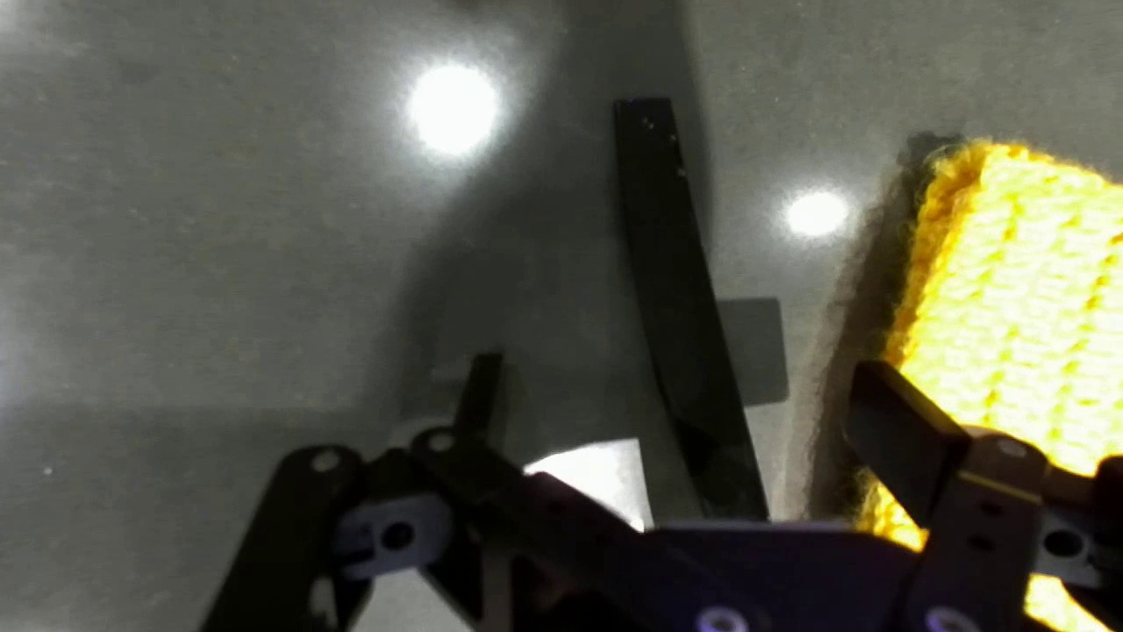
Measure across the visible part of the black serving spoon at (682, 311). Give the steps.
Physical span ~ 2.0 cm
Endpoints: (641, 321), (716, 303)
Span in pixels = sqrt((716 - 641)**2 + (321 - 303)**2) = 77 px
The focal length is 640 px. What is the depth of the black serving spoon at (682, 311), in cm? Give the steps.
Depth = focal length * physical span / span in pixels = 640 * 2.0 / 77 = 16.6 cm
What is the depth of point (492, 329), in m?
0.162
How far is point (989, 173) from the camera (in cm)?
17.6
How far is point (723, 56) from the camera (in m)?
0.175
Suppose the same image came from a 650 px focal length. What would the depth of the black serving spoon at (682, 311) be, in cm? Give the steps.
Depth = focal length * physical span / span in pixels = 650 * 2.0 / 77 = 16.9 cm
